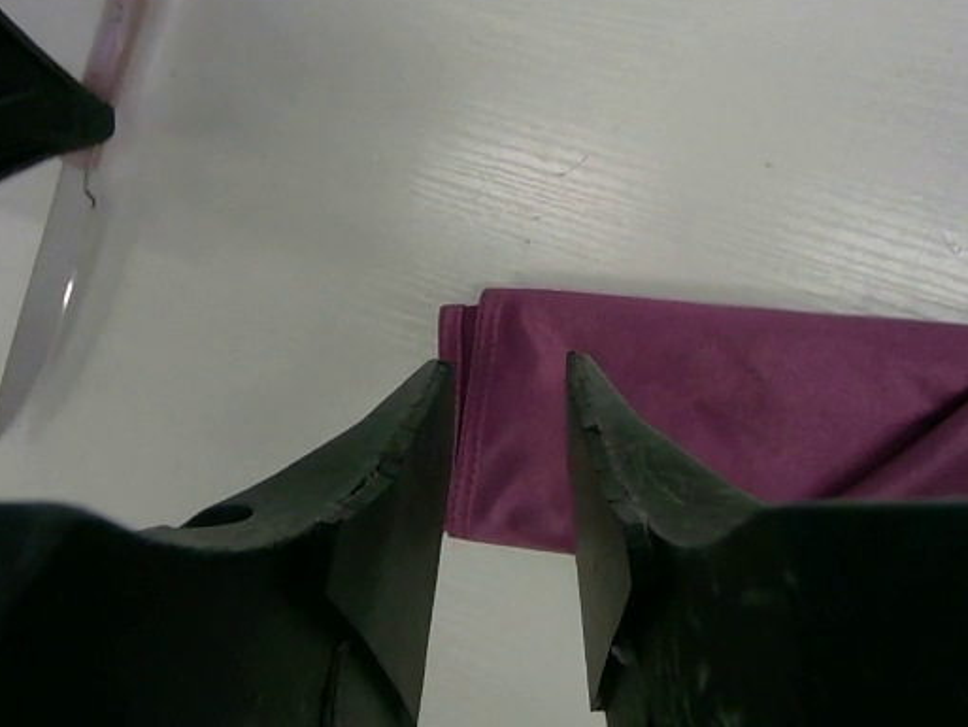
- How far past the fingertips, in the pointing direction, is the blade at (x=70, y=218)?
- Around 12.8 centimetres to go.
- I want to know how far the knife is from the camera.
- Roughly 29.5 centimetres from the viewpoint.
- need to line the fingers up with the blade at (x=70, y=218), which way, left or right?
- Looks like left.
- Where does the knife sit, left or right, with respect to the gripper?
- Left!
